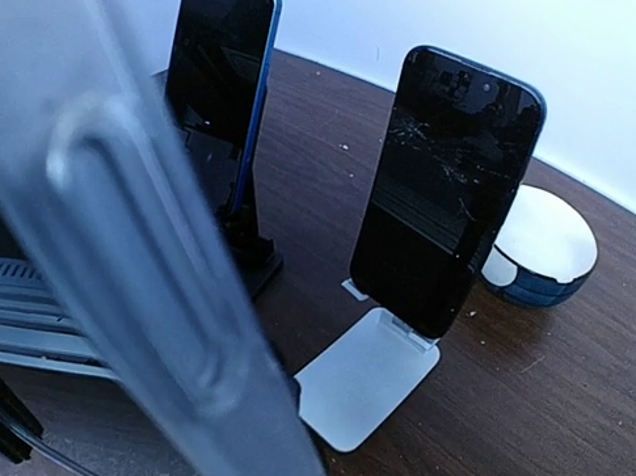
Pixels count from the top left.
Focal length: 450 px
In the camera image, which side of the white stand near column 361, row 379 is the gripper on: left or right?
left
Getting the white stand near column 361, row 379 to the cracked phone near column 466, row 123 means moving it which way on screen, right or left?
right
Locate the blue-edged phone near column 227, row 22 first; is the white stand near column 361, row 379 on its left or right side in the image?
right
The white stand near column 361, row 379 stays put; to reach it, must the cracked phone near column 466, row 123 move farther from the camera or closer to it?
farther
